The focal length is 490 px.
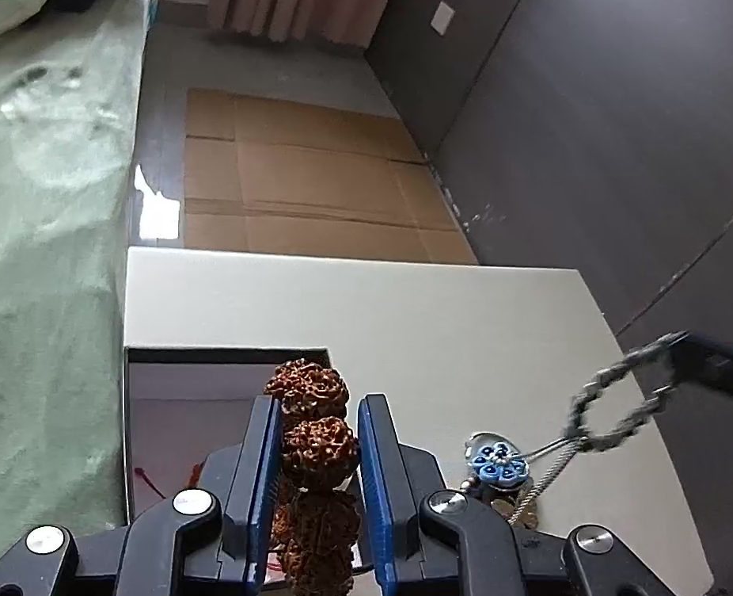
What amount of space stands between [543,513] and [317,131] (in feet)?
3.89

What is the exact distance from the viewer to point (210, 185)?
1014mm

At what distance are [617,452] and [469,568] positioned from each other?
366 millimetres

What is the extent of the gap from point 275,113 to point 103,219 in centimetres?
105.4

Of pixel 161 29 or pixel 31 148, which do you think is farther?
pixel 161 29

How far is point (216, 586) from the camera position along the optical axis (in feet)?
0.21

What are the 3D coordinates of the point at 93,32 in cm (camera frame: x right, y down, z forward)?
(-33.7, -33.7, 47.7)

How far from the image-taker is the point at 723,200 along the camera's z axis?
61.0 cm

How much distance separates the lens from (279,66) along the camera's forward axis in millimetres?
1459

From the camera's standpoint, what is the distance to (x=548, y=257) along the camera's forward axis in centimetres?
97.5

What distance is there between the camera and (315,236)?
103.3cm

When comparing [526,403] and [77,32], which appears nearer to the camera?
[526,403]

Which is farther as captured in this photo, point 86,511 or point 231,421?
point 231,421

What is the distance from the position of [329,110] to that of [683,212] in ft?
3.40

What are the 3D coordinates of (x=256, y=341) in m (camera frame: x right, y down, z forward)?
(-0.070, 0.028, 0.305)

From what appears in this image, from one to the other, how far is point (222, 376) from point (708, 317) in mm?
741

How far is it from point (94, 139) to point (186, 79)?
1.03m

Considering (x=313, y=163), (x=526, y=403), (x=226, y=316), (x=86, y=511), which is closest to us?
(x=86, y=511)

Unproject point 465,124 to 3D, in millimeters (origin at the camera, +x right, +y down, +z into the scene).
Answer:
(266, -452, 1210)

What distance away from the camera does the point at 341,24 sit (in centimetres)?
152.6

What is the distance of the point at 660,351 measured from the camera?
0.19 m

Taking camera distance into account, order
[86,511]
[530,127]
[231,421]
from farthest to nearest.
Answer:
[530,127], [231,421], [86,511]

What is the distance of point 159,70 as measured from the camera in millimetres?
1223
